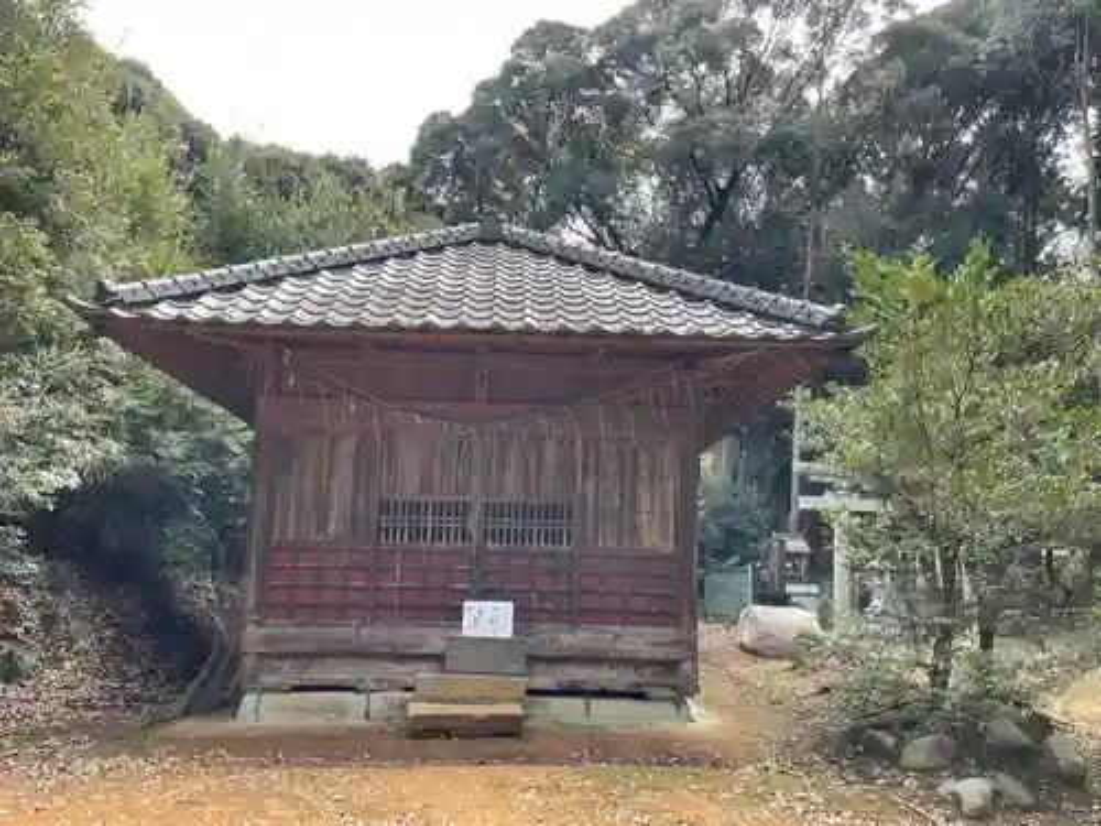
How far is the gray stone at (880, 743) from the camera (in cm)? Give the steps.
Endpoints: (862, 744), (897, 744)
Physical size ~ 28.4 cm
Size in pixels = 897 - 862 = 35 px
Focal length ~ 1010 px
Distance from the camera = focal length * physical size / size in pixels = 1010 * 28.4 / 35 = 819.5 cm
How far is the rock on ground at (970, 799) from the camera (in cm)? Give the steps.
Endpoints: (938, 792), (995, 792)
Physical size ~ 38.4 cm
Size in pixels = 995 - 938 = 57 px
Distance from the camera = focal length * physical size / size in pixels = 1010 * 38.4 / 57 = 680.4 cm
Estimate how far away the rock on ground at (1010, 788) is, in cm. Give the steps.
Endpoints: (991, 778), (1035, 804)
Physical size ~ 35.8 cm
Size in pixels = sqrt((1035 - 991)**2 + (804 - 778)**2) = 51 px
Distance from the camera = focal length * physical size / size in pixels = 1010 * 35.8 / 51 = 709.0 cm
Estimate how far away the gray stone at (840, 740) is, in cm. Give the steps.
Endpoints: (838, 725), (838, 756)
Physical size ~ 25.8 cm
Size in pixels = 756 - 725 = 31 px
Distance from the camera = focal length * physical size / size in pixels = 1010 * 25.8 / 31 = 840.6 cm
